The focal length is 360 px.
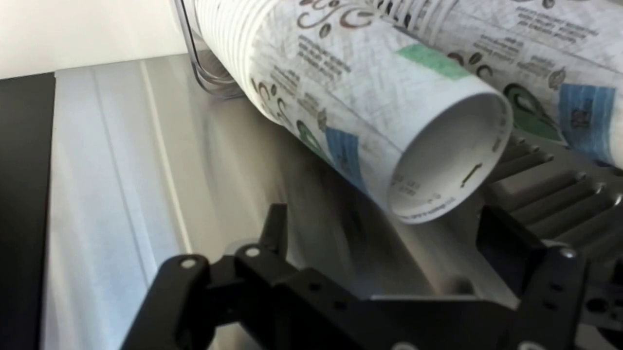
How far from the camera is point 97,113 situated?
266mm

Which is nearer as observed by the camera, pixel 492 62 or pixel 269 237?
pixel 269 237

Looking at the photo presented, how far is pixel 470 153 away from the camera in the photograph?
0.133 m

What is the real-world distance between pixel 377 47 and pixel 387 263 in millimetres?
104

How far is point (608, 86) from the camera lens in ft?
0.497

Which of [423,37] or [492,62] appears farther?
[423,37]

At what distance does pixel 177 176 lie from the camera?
219 mm

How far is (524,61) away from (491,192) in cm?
7.9

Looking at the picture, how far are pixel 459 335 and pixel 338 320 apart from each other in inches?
1.15

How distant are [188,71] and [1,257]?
0.217 m

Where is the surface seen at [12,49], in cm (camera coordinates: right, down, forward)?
(-25.0, -10.6, 29.7)

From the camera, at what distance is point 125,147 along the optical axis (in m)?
0.238

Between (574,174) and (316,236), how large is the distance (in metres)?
0.180

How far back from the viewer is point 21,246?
171mm

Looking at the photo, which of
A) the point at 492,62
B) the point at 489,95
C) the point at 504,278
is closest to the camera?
the point at 489,95

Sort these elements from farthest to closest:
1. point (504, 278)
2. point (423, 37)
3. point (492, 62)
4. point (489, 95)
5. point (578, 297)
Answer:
1. point (423, 37)
2. point (492, 62)
3. point (504, 278)
4. point (489, 95)
5. point (578, 297)

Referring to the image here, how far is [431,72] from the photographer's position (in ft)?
0.385

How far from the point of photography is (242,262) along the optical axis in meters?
0.110

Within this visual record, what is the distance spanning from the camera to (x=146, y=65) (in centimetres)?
33.5

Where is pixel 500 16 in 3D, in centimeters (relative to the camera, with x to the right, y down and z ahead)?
(9.6, -8.2, 18.3)

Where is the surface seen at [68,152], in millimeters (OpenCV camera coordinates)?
(-157, -15, 228)

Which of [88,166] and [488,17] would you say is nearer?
[488,17]

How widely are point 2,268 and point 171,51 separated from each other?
255 mm
